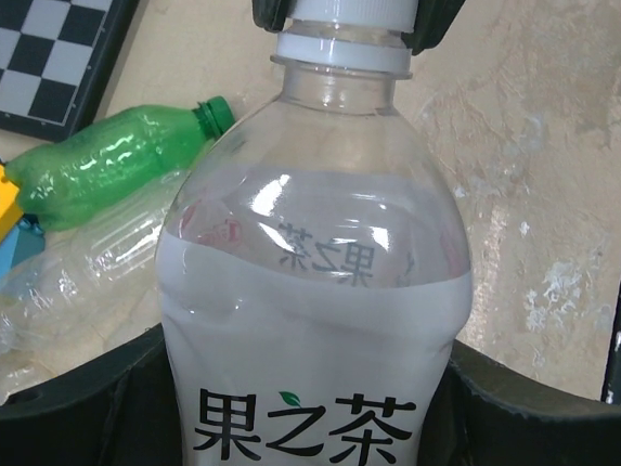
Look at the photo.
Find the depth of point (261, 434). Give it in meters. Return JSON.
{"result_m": 0.091}

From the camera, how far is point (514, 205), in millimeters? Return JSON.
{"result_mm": 308}

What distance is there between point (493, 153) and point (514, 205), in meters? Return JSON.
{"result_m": 0.043}

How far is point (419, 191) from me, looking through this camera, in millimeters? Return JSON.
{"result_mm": 89}

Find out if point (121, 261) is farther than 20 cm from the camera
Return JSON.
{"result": true}

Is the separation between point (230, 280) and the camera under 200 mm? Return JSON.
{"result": true}

